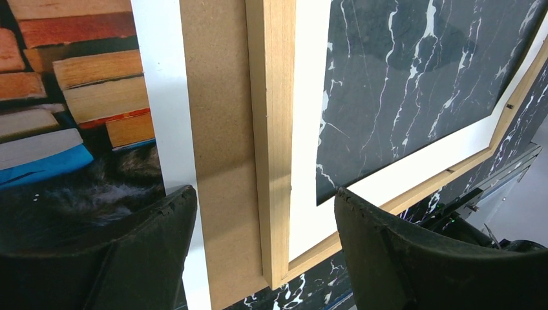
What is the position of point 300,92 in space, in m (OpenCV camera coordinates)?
(0.017, -0.036, 0.153)

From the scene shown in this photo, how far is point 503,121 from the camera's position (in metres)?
0.330

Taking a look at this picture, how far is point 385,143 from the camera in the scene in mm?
232

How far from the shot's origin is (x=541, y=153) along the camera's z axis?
53.4 centimetres

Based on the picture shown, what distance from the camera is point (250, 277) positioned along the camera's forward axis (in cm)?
22.6

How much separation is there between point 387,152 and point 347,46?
0.118 meters

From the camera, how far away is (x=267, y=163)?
150 millimetres

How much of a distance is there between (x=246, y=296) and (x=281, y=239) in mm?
82

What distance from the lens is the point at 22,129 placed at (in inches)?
3.80

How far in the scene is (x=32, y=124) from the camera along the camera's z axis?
0.097 metres

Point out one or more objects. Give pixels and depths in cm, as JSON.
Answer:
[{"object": "brown board", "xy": [220, 129], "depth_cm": 13.9}]

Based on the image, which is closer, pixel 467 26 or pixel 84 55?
pixel 84 55

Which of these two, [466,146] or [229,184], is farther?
[466,146]

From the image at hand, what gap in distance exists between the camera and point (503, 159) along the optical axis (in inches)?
18.16

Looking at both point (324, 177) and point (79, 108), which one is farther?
point (324, 177)

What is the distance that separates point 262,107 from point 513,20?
0.260m

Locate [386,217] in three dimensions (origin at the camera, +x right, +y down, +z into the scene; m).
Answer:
(0.042, 0.021, 0.100)

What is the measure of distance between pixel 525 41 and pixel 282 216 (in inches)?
11.93
